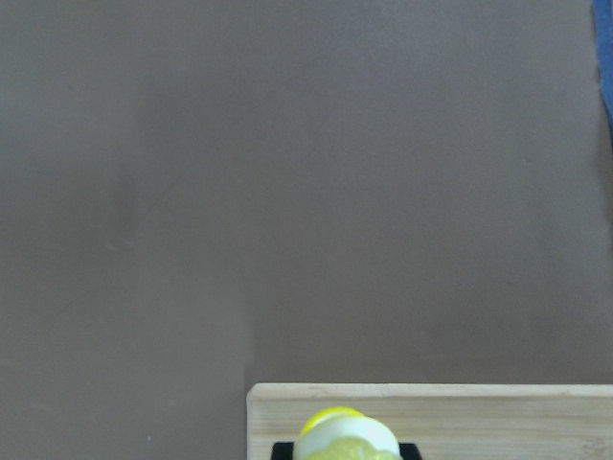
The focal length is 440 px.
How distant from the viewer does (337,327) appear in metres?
0.230

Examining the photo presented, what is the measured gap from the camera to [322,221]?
0.235m

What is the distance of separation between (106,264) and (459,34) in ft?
0.748

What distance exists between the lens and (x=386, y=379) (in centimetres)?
22.5

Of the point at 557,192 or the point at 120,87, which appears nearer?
the point at 557,192

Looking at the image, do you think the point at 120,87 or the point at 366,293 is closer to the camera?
the point at 366,293

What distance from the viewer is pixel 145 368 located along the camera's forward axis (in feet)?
0.777

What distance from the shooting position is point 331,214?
0.235 meters

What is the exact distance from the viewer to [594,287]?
22.1 cm

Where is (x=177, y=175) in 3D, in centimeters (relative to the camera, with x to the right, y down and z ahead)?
(-7.2, -2.9, 24.4)

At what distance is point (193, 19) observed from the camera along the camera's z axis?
25.1 cm

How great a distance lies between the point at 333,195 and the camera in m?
0.236

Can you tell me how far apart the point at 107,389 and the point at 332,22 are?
23.4 cm

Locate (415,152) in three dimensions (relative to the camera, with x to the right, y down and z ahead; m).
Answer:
(0.057, -0.040, 0.234)

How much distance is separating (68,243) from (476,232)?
0.221 meters

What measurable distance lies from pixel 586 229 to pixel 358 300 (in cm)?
12.0

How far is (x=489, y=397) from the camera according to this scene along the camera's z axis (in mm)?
209

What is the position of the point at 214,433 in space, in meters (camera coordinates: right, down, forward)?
(-0.049, 0.107, 0.231)

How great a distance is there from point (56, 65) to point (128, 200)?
3.62 inches

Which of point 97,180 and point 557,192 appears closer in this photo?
point 557,192

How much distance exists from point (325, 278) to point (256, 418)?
0.077 meters
